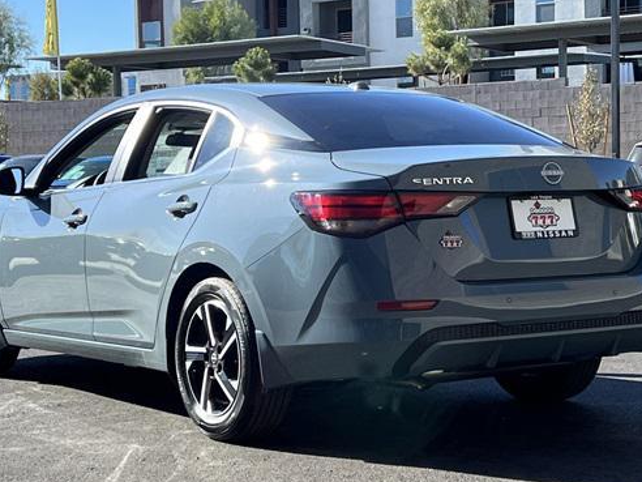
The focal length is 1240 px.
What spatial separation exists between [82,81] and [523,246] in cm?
3931

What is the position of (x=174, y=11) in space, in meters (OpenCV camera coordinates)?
(-7.72, -12.07, 65.32)

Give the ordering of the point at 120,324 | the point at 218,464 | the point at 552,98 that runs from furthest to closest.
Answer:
1. the point at 552,98
2. the point at 120,324
3. the point at 218,464

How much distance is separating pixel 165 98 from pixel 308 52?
41.1 m

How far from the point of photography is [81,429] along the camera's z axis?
596cm

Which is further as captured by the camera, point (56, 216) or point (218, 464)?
point (56, 216)

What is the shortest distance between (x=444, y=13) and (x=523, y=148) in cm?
4858

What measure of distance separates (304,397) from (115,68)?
136 feet

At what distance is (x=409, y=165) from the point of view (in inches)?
197

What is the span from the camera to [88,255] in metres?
6.35

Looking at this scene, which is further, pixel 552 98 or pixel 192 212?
pixel 552 98

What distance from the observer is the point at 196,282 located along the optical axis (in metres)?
5.67

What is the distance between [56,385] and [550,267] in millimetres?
3309

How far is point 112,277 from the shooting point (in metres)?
6.15

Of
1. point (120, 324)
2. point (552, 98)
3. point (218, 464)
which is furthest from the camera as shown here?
point (552, 98)

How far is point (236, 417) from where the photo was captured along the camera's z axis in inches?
211

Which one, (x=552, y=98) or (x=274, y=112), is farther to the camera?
(x=552, y=98)

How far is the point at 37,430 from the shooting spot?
5947mm

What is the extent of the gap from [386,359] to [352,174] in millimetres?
755

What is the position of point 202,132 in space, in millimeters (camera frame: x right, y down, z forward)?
(-570, -523, 5999)

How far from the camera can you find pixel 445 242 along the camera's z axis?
195 inches

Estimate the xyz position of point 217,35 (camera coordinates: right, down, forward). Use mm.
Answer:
(-4859, -9594, 58199)

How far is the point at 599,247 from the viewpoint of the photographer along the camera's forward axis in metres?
5.28
